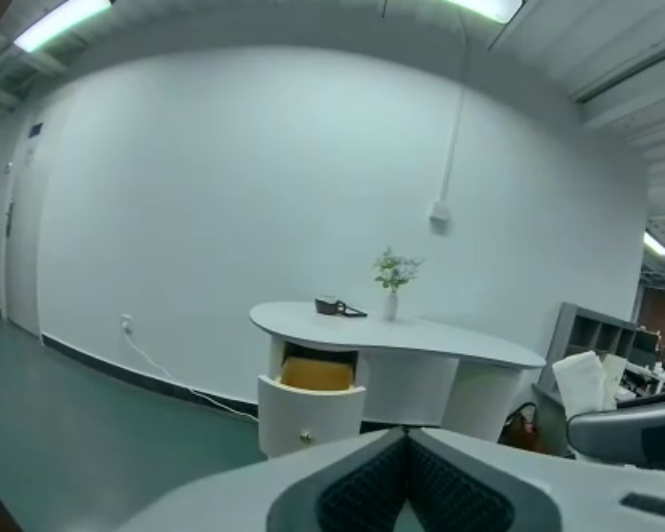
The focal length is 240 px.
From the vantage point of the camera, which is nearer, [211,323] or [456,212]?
[456,212]

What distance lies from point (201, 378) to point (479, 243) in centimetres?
179.8

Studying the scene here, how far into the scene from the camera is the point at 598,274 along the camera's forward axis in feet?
3.639

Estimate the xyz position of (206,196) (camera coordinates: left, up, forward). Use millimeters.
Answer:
(689, 383, 1334)

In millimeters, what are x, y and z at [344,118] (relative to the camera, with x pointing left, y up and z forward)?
(-31, 799, 1271)

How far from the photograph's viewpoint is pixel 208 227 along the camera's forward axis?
1330 millimetres

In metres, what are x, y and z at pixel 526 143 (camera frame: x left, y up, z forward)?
(-1.143, 0.848, 1.181)

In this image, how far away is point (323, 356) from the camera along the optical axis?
2.683ft

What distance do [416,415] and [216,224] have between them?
1.566m

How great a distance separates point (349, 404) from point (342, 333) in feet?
0.885

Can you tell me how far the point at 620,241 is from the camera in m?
1.091

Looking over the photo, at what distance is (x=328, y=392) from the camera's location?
0.495m

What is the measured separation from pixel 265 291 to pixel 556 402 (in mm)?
1803

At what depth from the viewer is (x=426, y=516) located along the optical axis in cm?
5.8

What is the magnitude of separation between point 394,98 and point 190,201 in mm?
1234

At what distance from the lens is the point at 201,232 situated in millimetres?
1335

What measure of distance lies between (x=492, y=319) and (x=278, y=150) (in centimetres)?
151.7

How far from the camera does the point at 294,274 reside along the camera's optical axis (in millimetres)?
1283

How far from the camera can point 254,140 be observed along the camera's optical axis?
4.301 feet
